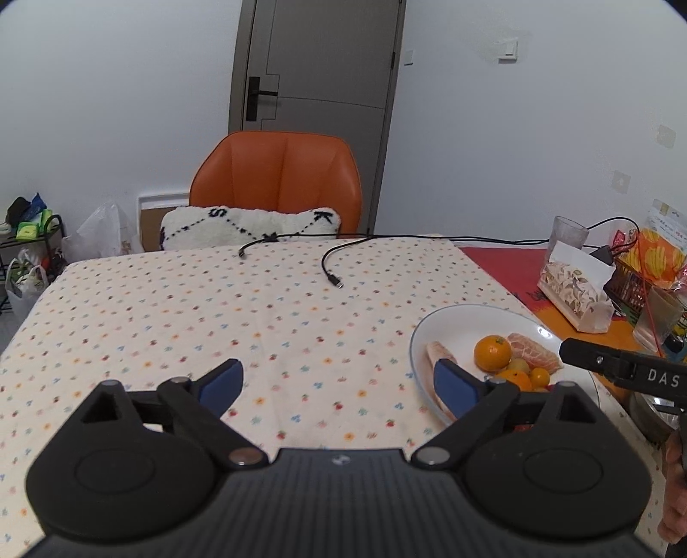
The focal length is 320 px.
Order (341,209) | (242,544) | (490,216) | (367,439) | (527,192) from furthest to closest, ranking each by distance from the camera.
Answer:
(490,216) > (527,192) > (341,209) > (367,439) > (242,544)

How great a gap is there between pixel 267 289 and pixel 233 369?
277 mm

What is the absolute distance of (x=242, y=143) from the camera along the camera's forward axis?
815 mm

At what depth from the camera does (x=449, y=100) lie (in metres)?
1.16

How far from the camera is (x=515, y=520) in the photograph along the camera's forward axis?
0.04 meters

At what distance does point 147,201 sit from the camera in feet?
4.58

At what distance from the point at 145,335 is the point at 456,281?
1.416 ft

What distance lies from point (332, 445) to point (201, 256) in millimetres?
356

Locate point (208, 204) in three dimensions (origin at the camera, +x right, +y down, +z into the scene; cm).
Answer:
(-35.5, -22.3, 79.0)

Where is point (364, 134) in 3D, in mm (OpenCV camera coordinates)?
(133, -852, 1639)

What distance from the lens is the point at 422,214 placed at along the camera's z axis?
1477 millimetres

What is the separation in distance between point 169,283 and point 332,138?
0.64 m

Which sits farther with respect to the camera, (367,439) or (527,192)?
(527,192)

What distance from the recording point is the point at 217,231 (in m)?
0.73

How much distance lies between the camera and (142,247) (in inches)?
55.06

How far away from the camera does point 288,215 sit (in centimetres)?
80.8

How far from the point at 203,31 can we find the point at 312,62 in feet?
1.95

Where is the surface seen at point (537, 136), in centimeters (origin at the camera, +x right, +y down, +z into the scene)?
(63.5, -48.6, 80.4)

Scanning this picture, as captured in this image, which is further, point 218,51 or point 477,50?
point 218,51

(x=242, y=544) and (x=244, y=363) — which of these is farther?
(x=244, y=363)

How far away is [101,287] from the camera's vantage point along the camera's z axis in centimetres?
35.0

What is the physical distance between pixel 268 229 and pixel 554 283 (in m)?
0.64

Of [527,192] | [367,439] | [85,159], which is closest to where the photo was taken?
[367,439]
